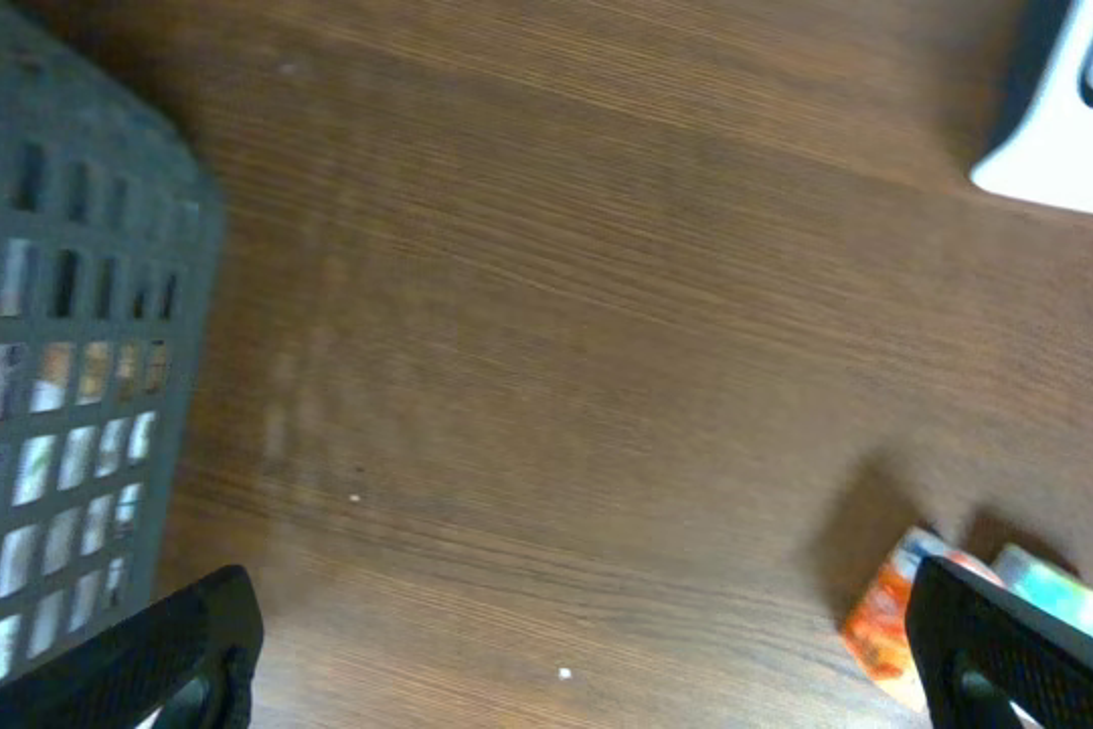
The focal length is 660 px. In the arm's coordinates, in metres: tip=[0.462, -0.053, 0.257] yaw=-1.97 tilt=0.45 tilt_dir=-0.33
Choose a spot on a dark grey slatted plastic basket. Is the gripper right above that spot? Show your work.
Dark grey slatted plastic basket: at (63, 444)
Going straight down, the gripper lands at: (603, 423)
Error right in the picture ~ -0.222 m
Error up in the picture ~ -0.003 m
Picture right, in the arm's axes = (cos(yaw), sin(yaw)) = (cos(-1.97), sin(-1.97)) = (-0.389, -0.921)
Picture up, in the arm's axes = (-sin(yaw), cos(yaw)) = (0.921, -0.389)
Move = error right * picture right + error up * picture up = -0.222 * (-0.389, -0.921) + (-0.003) * (0.921, -0.389) = (0.084, 0.206) m
New position = tip + move = (0.462, -0.053) + (0.084, 0.206) = (0.546, 0.153) m
Length of the move = sqrt(0.084**2 + 0.206**2) = 0.222 m
Lined up (within 0.02 m)? 0.222 >= 0.02, so no
